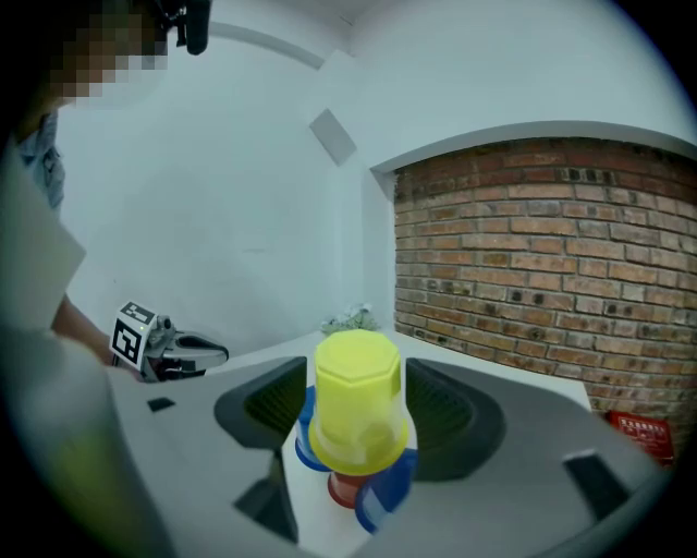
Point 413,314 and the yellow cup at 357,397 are 0.719 m apart.
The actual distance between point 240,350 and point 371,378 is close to 0.613 m.
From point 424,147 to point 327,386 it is 0.694 m.
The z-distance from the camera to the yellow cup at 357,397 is 0.073 m.
